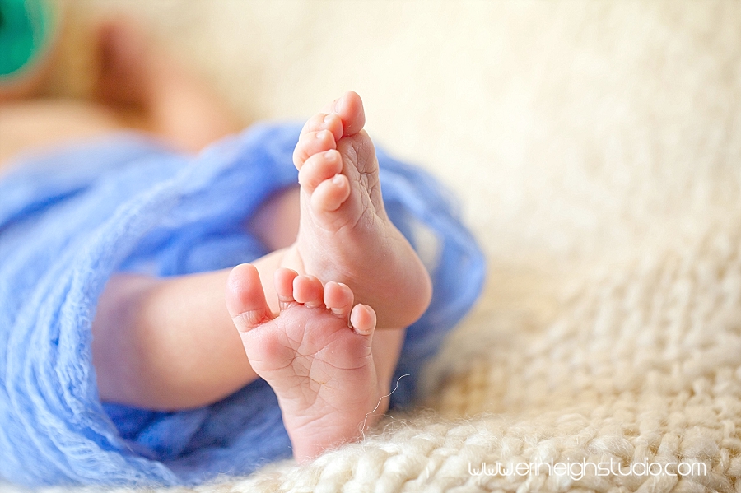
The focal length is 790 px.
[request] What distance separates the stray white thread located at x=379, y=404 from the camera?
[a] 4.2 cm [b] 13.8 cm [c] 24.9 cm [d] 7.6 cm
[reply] c
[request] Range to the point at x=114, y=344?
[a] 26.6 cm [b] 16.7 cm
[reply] a
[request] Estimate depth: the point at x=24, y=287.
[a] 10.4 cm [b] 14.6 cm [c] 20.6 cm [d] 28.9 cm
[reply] d
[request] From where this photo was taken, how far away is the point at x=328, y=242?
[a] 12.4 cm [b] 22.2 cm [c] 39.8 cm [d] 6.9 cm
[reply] b
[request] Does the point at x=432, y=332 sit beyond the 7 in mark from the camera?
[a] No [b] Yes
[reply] b
